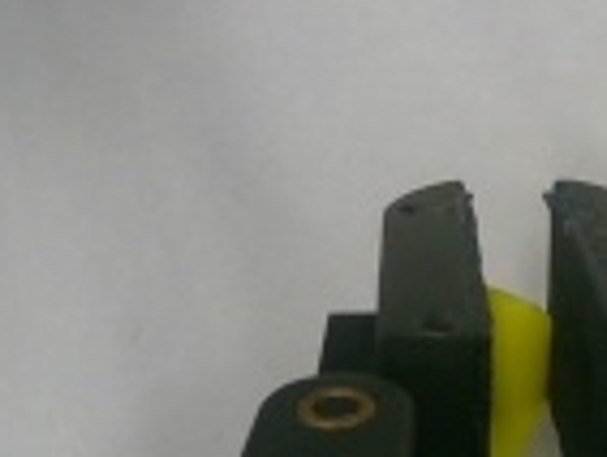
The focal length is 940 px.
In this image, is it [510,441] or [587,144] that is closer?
[510,441]

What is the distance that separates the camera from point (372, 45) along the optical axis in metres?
0.145

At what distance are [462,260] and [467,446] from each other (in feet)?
0.062

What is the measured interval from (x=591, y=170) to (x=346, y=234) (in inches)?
1.41

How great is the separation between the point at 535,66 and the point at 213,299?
5.8cm

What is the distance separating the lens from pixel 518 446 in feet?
0.340

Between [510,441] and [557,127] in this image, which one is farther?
[557,127]

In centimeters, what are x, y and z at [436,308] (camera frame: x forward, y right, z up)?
(7.9, 1.2, -0.7)

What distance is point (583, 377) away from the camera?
3.24 inches

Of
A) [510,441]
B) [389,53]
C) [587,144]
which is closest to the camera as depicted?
[510,441]

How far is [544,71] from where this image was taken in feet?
0.428

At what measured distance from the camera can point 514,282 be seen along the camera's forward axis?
121 mm

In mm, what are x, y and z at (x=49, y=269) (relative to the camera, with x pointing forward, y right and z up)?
(157, -40, -7)

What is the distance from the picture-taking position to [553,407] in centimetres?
9.7

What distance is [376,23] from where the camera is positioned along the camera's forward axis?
146 mm

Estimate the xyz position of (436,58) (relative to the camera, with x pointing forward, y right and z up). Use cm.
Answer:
(13.9, 2.0, 2.5)

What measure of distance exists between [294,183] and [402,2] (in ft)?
0.108

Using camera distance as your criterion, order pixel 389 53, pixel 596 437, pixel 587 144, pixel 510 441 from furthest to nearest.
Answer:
1. pixel 389 53
2. pixel 587 144
3. pixel 510 441
4. pixel 596 437

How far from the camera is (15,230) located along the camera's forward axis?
164 millimetres

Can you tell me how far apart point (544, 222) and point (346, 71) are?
0.136 feet

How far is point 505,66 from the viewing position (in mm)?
134
